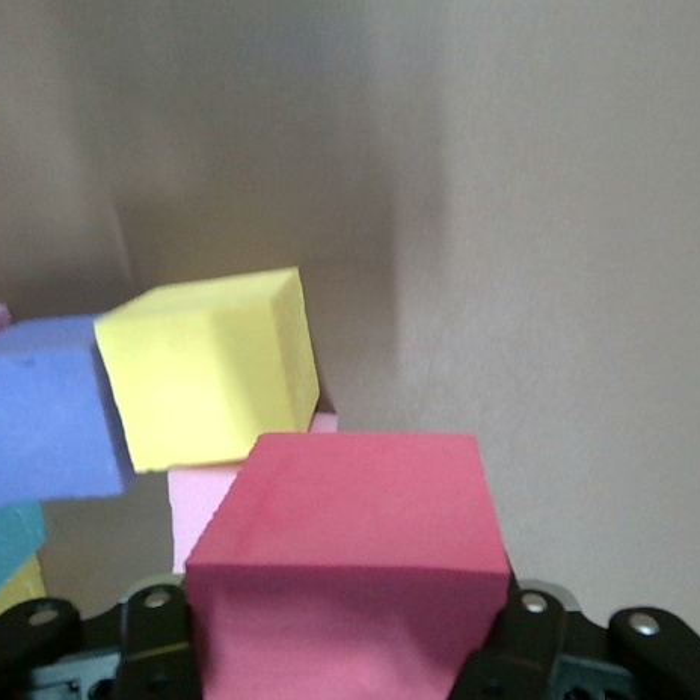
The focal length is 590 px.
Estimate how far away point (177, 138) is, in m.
0.239
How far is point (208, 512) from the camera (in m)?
0.220
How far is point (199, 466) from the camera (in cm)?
22.0
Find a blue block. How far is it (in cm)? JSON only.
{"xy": [26, 394], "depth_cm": 21.2}
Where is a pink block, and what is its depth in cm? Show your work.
Pixel: (349, 564)
Endpoints: (187, 566), (507, 566)
Span in pixels = 507 − 187 = 320 px
Physical span ≈ 6.2 cm
Depth = focal length × physical span / span in pixels = 590 × 6.2 / 320 = 11.4 cm
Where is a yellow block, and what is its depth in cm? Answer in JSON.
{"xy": [207, 359], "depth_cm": 20.6}
